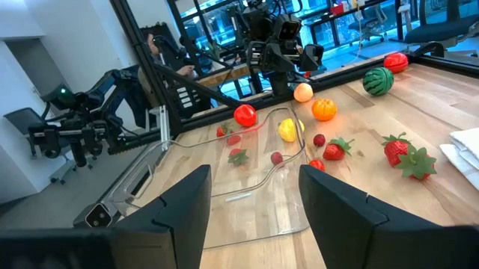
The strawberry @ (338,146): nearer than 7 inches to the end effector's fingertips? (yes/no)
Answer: No.
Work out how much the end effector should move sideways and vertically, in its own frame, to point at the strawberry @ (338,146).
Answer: Right by 6.0 inches and down by 4.0 inches.
